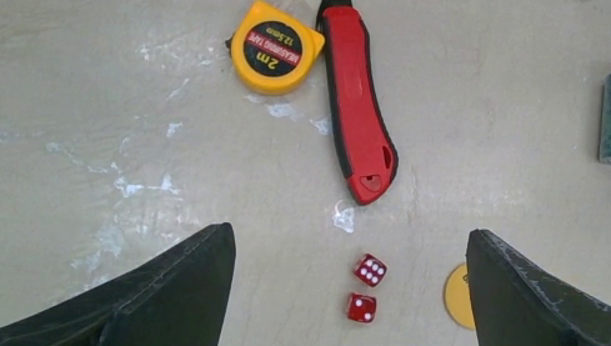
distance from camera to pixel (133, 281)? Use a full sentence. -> From the viewpoint of this photo, pixel (133, 281) is 4.2 inches away.
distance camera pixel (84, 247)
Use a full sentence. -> Measured from the camera, pixel (84, 247) is 14.7 inches away.
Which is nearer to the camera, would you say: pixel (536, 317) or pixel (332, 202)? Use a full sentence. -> Comparing pixel (536, 317) and pixel (332, 202), the smaller distance from the camera belongs to pixel (536, 317).
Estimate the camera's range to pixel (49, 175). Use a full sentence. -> The distance between the lens and pixel (49, 175) is 14.8 inches.
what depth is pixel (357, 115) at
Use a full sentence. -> In this image, the depth of pixel (357, 115) is roughly 14.7 inches.
